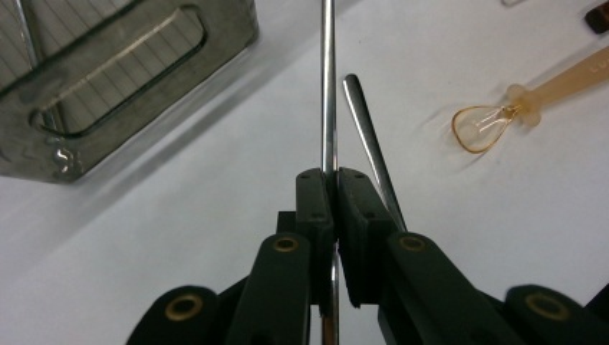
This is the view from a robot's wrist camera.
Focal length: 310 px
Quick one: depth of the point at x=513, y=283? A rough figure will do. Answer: Close to 17 cm.
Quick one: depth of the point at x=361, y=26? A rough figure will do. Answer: Close to 20 cm.
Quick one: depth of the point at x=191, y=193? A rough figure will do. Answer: Close to 18 cm.
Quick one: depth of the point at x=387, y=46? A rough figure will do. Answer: Close to 19 cm.
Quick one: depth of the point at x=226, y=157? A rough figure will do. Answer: Close to 18 cm.
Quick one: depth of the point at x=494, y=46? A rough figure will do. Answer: Close to 20 cm.
